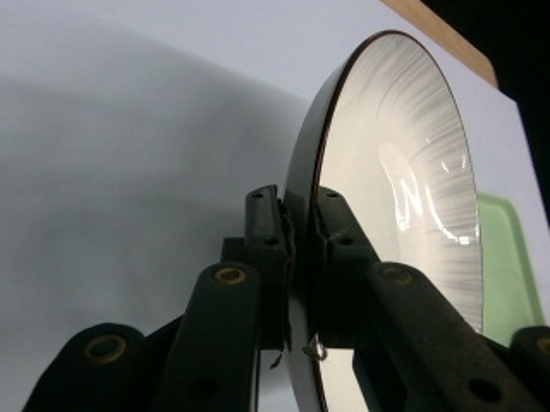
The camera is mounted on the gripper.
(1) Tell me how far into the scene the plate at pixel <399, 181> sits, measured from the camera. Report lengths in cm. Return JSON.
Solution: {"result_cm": 20.2}
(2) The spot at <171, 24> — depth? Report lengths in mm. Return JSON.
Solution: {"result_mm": 215}
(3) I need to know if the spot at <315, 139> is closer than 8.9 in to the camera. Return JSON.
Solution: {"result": true}
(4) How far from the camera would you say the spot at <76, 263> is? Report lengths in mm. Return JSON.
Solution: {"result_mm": 154}
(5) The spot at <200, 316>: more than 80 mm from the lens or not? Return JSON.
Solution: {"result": false}
